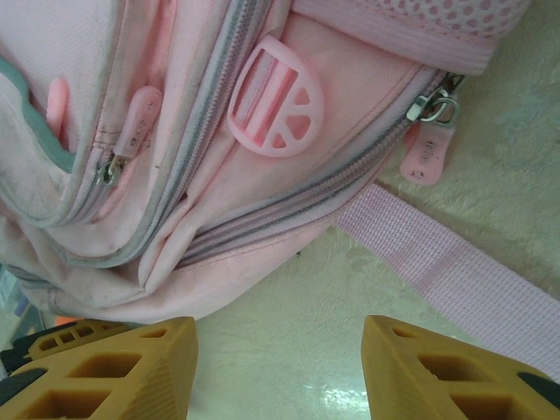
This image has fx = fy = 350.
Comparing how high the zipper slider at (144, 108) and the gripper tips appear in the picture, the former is higher.
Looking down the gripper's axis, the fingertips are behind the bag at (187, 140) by 58 millimetres.
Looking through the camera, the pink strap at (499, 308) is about 119 millimetres away.
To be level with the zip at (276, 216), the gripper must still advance 47 millimetres.
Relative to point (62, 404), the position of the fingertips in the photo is higher.
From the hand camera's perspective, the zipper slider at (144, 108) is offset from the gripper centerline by 46 millimetres up.
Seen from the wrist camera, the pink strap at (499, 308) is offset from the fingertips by 76 millimetres right.
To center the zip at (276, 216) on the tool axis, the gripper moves 2 millimetres left and 10 millimetres up.
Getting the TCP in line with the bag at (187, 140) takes 35 millimetres left and 37 millimetres up.
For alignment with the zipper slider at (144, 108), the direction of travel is left.
